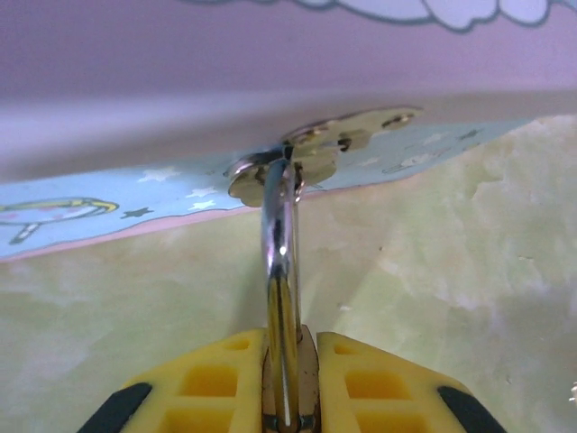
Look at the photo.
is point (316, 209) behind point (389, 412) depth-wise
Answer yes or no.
Yes.
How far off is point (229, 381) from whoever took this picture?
71 mm.
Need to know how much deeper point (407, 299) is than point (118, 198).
65 mm.
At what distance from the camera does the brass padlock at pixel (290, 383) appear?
67 mm.
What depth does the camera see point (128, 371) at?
87 mm.
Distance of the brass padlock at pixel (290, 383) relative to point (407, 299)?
75 mm.
